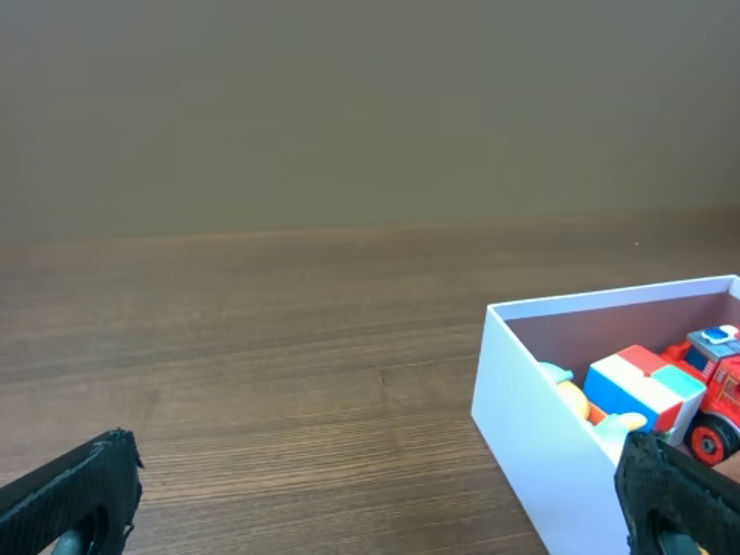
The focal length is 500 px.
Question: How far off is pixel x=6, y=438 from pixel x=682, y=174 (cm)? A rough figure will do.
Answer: Approximately 78 cm

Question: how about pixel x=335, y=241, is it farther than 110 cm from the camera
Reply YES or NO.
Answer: NO

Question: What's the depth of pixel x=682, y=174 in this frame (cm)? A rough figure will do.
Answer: Approximately 67 cm

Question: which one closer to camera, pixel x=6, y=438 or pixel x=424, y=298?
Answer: Pixel x=6, y=438

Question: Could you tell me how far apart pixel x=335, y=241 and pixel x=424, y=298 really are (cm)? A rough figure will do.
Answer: Approximately 15 cm

